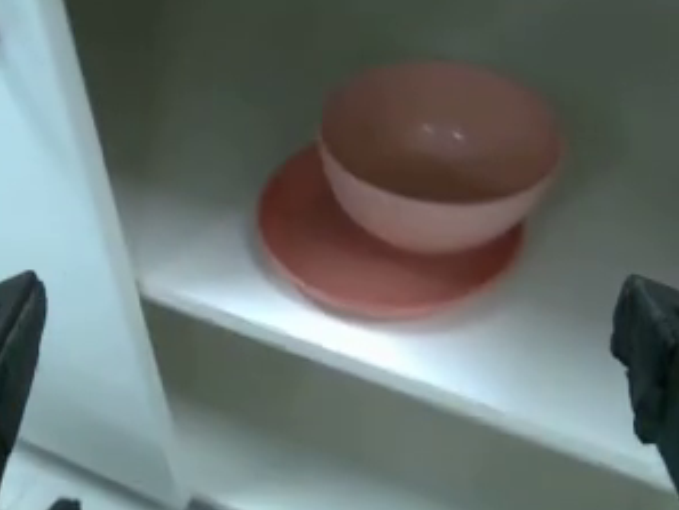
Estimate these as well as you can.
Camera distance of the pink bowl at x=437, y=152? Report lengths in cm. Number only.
50.0

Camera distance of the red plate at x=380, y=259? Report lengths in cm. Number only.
44.6

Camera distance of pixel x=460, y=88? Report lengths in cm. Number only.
49.3

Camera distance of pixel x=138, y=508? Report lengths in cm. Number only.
75.5

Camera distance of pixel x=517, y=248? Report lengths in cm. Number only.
44.4

